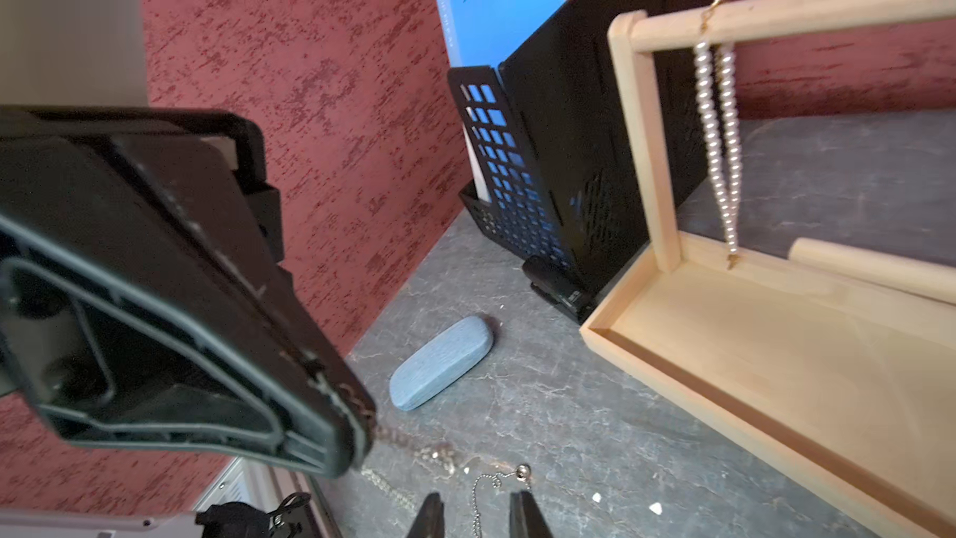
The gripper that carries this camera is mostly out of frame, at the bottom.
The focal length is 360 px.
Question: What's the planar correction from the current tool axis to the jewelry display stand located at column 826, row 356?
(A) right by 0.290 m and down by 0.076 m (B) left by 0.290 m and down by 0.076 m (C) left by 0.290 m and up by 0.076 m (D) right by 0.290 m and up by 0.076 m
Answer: (A) right by 0.290 m and down by 0.076 m

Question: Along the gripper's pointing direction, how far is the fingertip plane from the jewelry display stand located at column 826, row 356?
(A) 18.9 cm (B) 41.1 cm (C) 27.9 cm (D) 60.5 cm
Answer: (A) 18.9 cm

